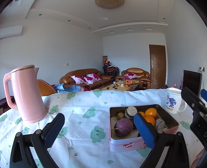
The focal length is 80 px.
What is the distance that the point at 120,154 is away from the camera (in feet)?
0.45

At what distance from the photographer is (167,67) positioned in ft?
10.52

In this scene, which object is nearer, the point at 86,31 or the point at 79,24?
the point at 79,24

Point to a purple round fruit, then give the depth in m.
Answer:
(123,127), 0.180 m

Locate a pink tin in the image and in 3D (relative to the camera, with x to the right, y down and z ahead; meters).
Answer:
(123, 144), at (0.044, 0.127, 0.138)

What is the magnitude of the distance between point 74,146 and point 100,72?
3.92 metres

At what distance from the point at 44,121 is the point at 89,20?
11.887 feet

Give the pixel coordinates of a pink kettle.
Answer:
[26, 94]

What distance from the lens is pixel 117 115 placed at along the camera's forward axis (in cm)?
27.7

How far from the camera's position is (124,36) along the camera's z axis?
13.204 ft

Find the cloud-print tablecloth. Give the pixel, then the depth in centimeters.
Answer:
(88, 105), 35.6 centimeters

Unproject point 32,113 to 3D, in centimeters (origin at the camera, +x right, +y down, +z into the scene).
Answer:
(-28.2, 11.2, 22.7)

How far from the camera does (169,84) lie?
2.98 meters

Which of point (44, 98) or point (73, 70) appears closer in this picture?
point (44, 98)

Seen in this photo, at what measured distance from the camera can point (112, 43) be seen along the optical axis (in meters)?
4.43

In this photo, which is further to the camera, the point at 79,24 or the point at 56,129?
the point at 79,24

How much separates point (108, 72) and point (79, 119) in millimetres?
3975

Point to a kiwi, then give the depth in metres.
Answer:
[120, 115], 0.268 metres

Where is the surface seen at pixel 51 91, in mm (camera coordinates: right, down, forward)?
(-788, 102, 1074)

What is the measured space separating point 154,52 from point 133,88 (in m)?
3.03

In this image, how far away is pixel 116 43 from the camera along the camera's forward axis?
4309 millimetres

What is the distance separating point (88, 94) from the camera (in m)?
0.39
